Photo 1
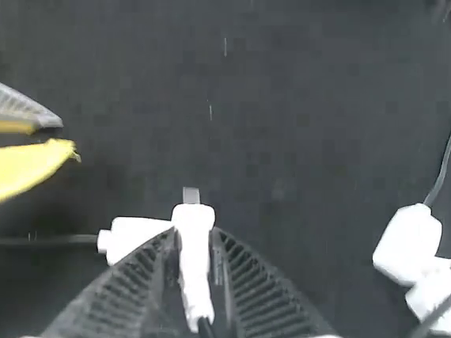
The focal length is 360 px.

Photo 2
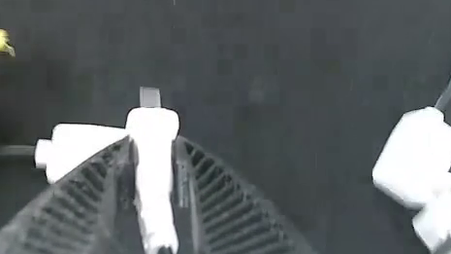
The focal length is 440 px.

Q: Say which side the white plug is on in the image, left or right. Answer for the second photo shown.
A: right
